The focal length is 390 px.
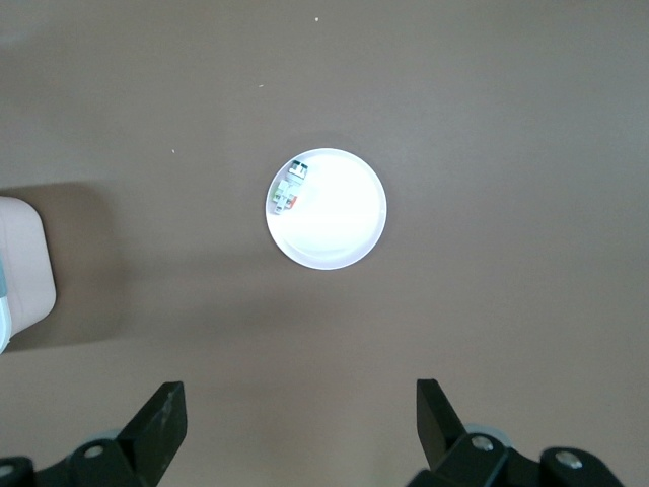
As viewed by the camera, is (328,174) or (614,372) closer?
(328,174)

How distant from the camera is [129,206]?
612mm

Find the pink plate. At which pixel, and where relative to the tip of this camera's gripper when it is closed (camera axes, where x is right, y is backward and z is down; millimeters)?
(334, 218), offset (22, -449, -101)

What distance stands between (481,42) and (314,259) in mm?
416

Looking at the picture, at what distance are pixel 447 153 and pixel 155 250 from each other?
0.483 metres

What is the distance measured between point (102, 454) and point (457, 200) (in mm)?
592

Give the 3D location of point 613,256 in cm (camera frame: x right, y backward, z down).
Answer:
(46.4, -63.0, 1.8)

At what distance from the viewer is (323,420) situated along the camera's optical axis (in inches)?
25.89

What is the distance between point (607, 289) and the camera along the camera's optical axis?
2.088 ft

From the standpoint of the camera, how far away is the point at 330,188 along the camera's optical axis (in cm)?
60.7

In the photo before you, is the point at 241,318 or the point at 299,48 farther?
the point at 241,318

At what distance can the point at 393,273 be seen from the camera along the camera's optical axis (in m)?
0.629

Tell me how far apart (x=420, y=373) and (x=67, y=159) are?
0.657 meters

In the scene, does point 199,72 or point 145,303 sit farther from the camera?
point 145,303

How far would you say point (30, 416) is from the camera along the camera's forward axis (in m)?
0.651

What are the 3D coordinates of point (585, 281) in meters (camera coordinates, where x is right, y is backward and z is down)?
(0.422, -0.634, 0.059)

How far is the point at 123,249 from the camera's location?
619mm

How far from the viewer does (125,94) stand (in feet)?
1.940
